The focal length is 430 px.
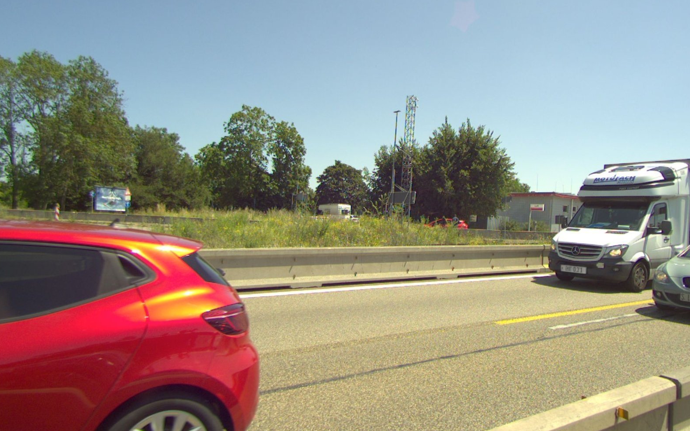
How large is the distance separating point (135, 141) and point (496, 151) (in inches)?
2340

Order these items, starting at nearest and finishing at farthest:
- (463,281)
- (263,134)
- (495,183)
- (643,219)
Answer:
(463,281), (643,219), (495,183), (263,134)

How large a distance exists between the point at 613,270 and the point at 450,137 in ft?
88.1

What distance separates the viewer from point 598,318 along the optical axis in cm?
666

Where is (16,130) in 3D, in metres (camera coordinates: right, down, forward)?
(-36.83, -9.23, 49.04)

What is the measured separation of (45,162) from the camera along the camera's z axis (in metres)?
50.1

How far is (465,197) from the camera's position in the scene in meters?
34.9

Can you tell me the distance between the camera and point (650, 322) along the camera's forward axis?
6.50m

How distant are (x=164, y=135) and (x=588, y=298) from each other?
2764 inches

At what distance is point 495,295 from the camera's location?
846cm

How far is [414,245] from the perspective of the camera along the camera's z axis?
34.9 feet

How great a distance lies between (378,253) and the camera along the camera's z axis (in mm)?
10133

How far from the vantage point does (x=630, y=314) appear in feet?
23.4

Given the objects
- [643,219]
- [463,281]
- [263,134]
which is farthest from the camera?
[263,134]

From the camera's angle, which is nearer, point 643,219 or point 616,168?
point 643,219

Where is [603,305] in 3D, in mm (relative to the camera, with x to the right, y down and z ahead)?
(4612, 1554, 7646)

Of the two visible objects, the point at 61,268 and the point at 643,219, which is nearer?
the point at 61,268

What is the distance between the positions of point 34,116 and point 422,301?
54.2m

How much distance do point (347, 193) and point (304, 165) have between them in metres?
13.7

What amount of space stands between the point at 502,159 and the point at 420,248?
90.8 ft

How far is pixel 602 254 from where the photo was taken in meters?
10.2

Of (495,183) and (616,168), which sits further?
(495,183)

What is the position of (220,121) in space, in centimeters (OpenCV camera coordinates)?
(-1587, -1157, 5564)
